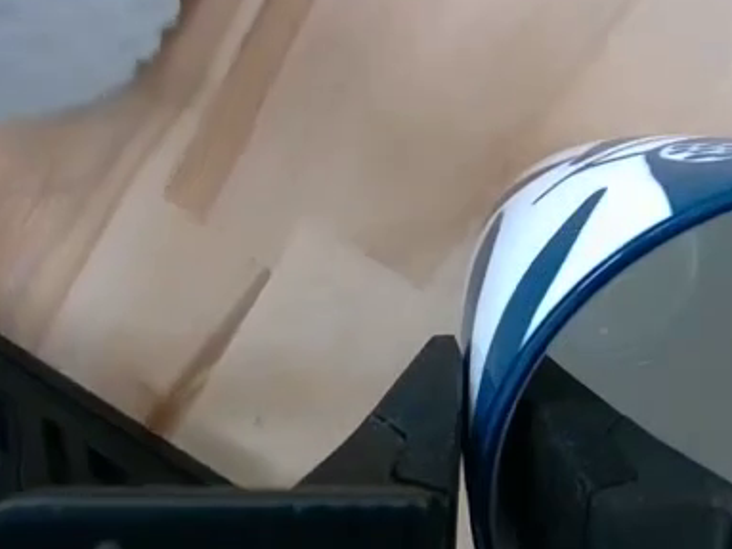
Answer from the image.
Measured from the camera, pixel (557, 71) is 16.9cm away.
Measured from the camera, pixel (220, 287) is 21.7cm away.
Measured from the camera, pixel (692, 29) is 15.7cm away.
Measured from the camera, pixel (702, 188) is 7.2cm away.
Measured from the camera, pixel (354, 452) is 6.7cm away.
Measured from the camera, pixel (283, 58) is 18.6cm away.
